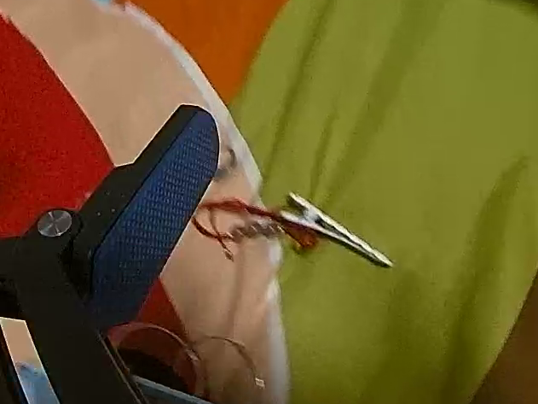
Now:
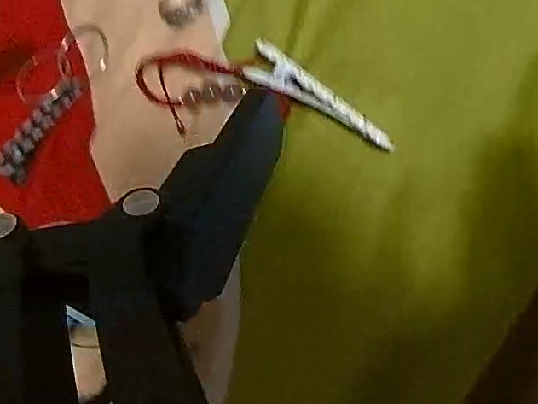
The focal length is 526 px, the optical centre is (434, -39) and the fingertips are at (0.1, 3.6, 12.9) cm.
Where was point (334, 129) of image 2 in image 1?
[349, 254]
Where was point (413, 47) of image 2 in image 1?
[401, 196]
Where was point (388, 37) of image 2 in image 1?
[382, 189]
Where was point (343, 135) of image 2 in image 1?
[356, 259]
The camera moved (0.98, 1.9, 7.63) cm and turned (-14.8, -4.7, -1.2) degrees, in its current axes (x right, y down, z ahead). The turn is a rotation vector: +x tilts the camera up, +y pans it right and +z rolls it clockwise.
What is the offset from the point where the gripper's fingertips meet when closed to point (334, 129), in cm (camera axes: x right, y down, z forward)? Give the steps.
In image 1: (349, 254)
Lens distortion: too large to triangulate
Depth by eye ≈ 16.3 cm
Right of the camera ≈ -3.2 cm
Down from the camera ≈ 5.5 cm
Offset = (right, down, depth) − fingertips = (-3.2, 5.5, 16.3) − (0.1, 3.6, 12.9) = (-3.3, 1.9, 3.4) cm
Between the fingers? no
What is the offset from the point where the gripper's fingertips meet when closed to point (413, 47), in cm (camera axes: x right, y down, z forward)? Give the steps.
In image 1: (401, 196)
Lens distortion: too large to triangulate
Depth by eye ≈ 17.6 cm
Right of the camera = (x − centre x) × depth / focal length = (413 − 434) × 17.6 / 526 = -0.7 cm
Down from the camera = (y − centre y) × depth / focal length = (47 − (-39)) × 17.6 / 526 = 2.9 cm
Offset = (right, down, depth) − fingertips = (-0.7, 2.9, 17.6) − (0.1, 3.6, 12.9) = (-0.8, -0.7, 4.7) cm
Between the fingers? no
